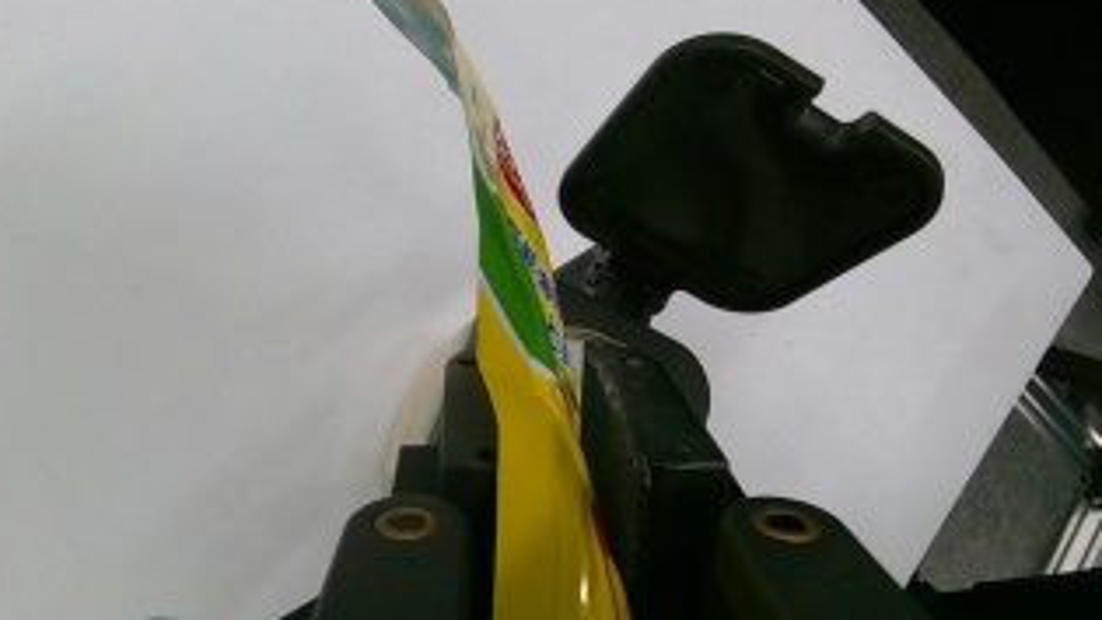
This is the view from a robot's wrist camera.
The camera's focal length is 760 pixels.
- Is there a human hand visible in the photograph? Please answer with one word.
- No
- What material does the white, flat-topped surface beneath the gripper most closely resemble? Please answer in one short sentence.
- It resembles a smooth sheet of paper or laminated board.
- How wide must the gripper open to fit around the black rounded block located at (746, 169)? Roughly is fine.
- 7 cm
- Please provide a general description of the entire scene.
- A black gripper holds a thin, flexible item coloured mainly yellow, with a green section and some red and blue markings. Beneath it lies a plain white surface, and a dark, flat part with rounded corners and a notch extends to the upper right. Grey flooring and some metallic pieces are visible beyond the edge of the white surface.
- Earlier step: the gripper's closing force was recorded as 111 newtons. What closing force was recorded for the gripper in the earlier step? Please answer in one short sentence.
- The recorded closing force was 111 newtons.
